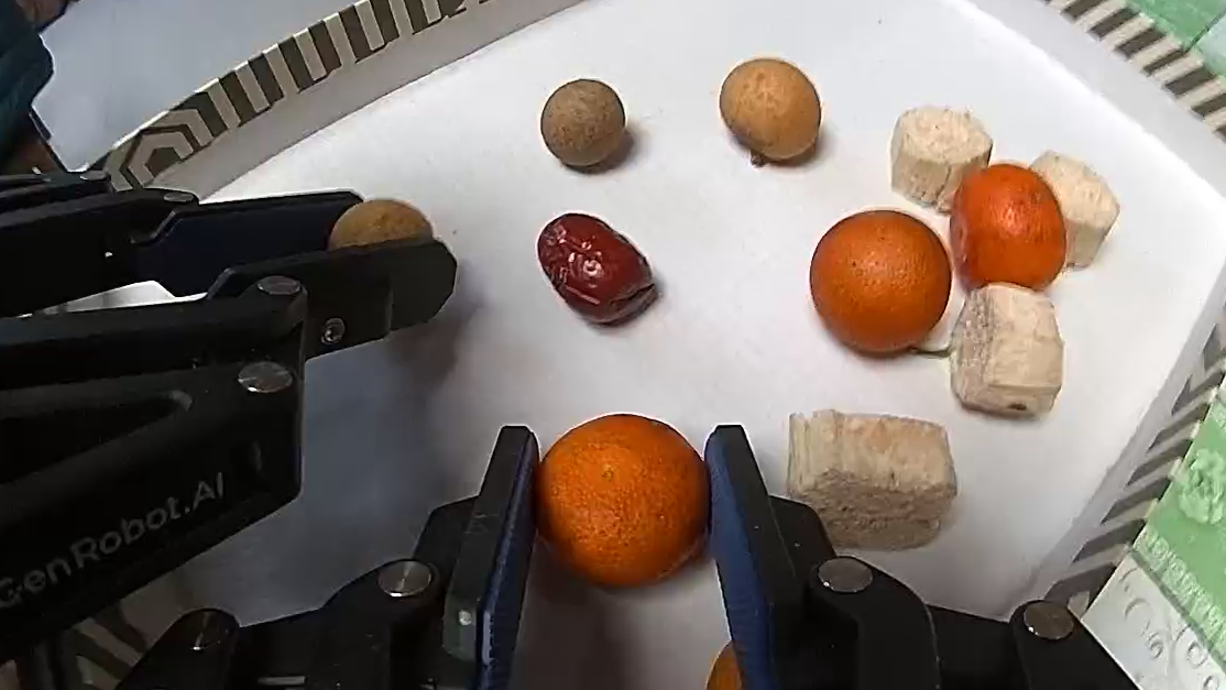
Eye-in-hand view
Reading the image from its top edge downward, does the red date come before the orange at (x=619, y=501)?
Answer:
yes
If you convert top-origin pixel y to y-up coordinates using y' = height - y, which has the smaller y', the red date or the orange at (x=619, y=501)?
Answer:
the orange
